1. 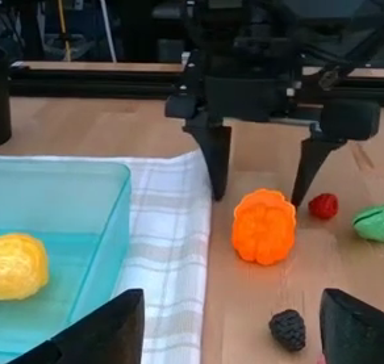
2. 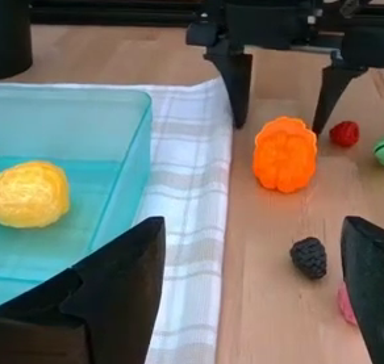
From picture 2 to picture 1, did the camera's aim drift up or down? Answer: up
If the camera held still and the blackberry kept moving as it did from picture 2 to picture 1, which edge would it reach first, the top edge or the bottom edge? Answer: the bottom edge
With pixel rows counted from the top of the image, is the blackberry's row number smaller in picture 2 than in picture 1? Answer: yes
